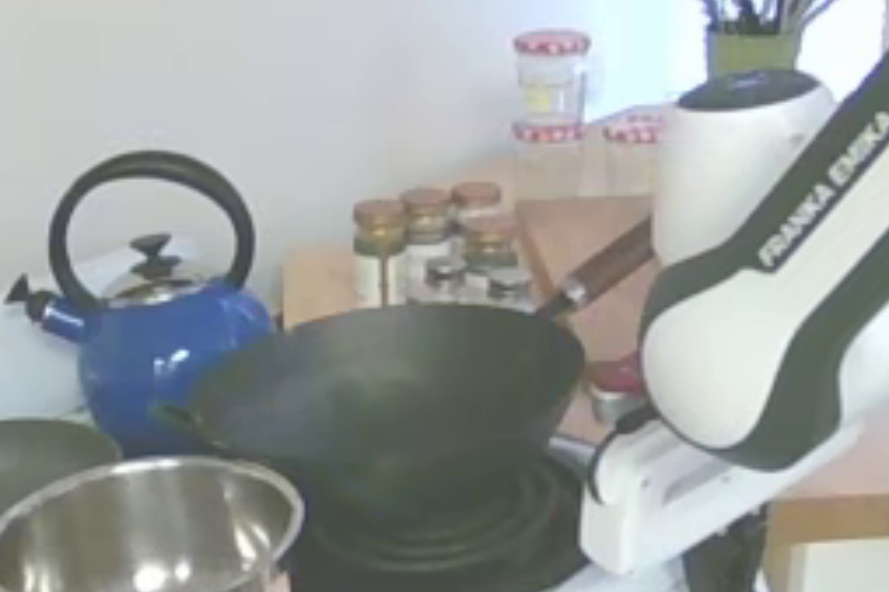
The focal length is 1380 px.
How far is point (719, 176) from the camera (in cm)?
65.7
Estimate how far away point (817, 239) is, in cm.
52.6
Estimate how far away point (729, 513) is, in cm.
76.9
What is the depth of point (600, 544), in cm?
74.2
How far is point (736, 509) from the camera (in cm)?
77.2
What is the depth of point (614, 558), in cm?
73.6
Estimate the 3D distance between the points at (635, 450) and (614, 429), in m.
0.019
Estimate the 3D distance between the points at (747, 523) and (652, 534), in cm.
9.1
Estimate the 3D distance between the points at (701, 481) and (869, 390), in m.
0.178
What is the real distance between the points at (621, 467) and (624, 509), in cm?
2.2
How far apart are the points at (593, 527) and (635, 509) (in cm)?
3.0
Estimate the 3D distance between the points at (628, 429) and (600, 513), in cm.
5.1
